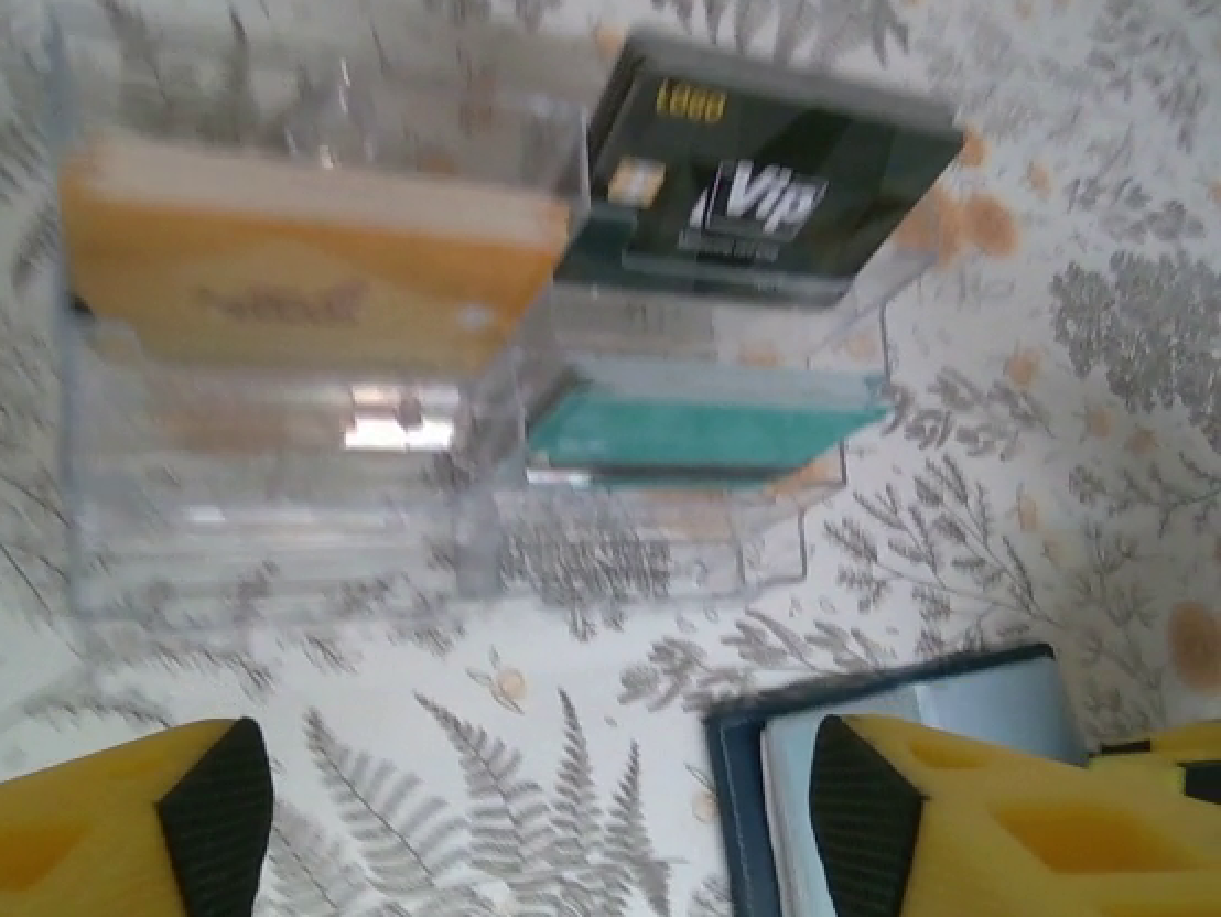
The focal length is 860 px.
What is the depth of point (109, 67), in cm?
24.4
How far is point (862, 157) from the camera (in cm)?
18.9
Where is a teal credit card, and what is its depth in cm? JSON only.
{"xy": [660, 417], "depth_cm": 19.7}
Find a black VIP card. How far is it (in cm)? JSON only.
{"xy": [752, 177], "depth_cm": 18.6}
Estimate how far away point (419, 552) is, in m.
0.24
